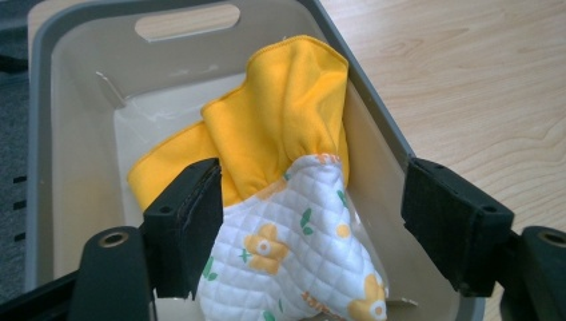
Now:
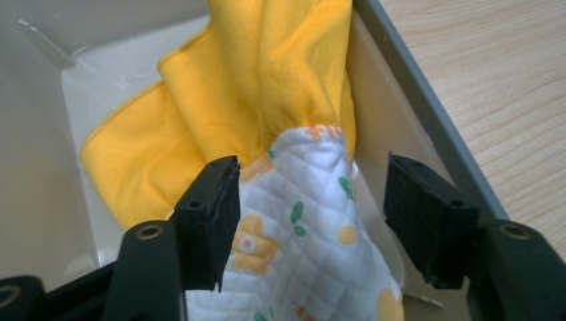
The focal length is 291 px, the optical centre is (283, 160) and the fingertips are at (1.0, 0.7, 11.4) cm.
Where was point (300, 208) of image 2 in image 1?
[308, 213]
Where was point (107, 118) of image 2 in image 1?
[155, 146]
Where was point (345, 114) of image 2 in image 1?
[341, 151]
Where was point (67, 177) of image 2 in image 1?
[112, 194]
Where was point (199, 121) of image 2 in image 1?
[230, 151]
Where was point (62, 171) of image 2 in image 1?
[108, 189]
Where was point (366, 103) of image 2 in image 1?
[357, 149]
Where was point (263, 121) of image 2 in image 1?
[284, 150]
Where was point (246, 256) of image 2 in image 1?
[261, 257]
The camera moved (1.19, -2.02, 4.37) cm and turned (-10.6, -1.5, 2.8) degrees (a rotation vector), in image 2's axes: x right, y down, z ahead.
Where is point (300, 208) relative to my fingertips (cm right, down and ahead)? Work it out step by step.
In image 1: (308, 213)
Lens distortion: small
Without the rotation = (308, 213) rotated by (10.6, 1.5, -2.8) degrees = (316, 157)
Parallax in y = 157 - 208 = -51 px
Pixels from centre = 157 - 160 = -3 px
Depth = (focal length * move down - pixels from centre * move ahead) / parallax = (291 * (-2.02) - (-3) * 4.37) / (-51) = (-587.82 - (-13.11)) / (-51) = -574.71 / (-51) = 11.3 cm
Right of the camera = (x - centre x) * depth / focal length = (300 - 283) * 11.3 / 291 = 0.7 cm
Down from the camera = (y - centre y) * depth / focal length = (208 - 160) * 11.3 / 291 = 1.9 cm
Offset = (right, down, depth) - fingertips = (0.7, 1.9, 11.3) - (1.0, 0.7, 11.4) = (-0.3, 1.2, -0.1) cm
Between the fingers? maybe
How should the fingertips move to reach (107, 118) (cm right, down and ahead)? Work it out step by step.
In image 1: (155, 146)
Lens distortion: small
Without the rotation = (155, 146) rotated by (10.6, 1.5, -2.8) degrees = (159, 98)
Parallax in x = 159 - 107 = 52 px
Pixels from centre = 159 - 283 = -124 px
Depth = (focal length * move right - pixels from centre * move ahead) / parallax = (291 * 1.19 - (-124) * 4.37) / 52 = (346.29 - (-541.88)) / 52 = 888.17 / 52 = 17.1 cm
Right of the camera = (x - centre x) * depth / focal length = (107 - 283) * 17.1 / 291 = -10.3 cm
Down from the camera = (y - centre y) * depth / focal length = (118 - 160) * 17.1 / 291 = -2.5 cm
Offset = (right, down, depth) - fingertips = (-10.3, -2.5, 17.1) - (1.0, 0.7, 11.4) = (-11.3, -3.2, 5.7) cm
Between the fingers? no
